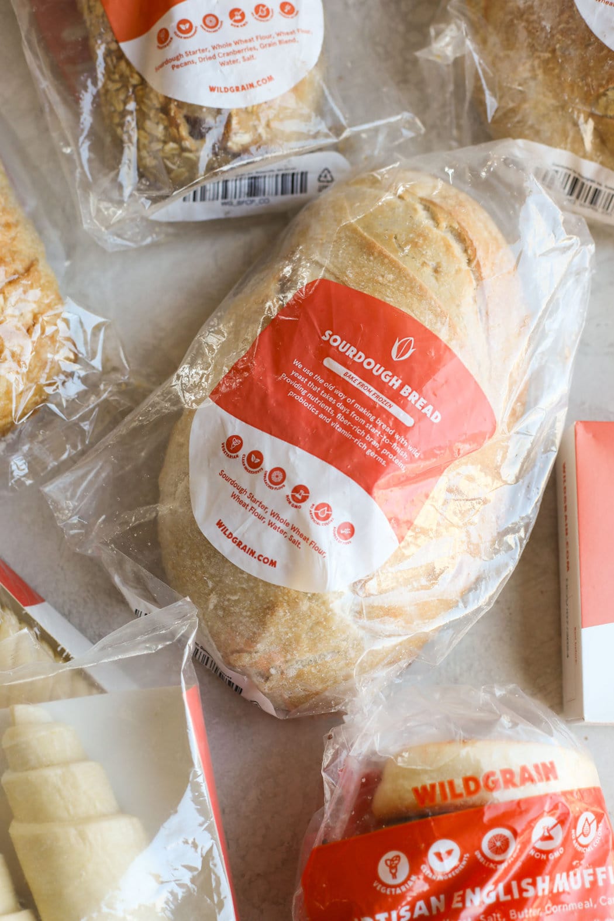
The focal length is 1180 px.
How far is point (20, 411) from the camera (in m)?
0.550
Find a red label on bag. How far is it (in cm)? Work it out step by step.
Position in the image: (330, 437)
Endpoints: (231, 559), (421, 324)
Size in pixels = sqrt((421 - 231)**2 + (559 - 324)**2) = 302 px
Real size ~ 12.5 cm
Depth = focal length * real size / size in pixels = 1180 * 12.5 / 302 = 48.8 cm
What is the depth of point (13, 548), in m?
0.569
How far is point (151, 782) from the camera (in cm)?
45.5
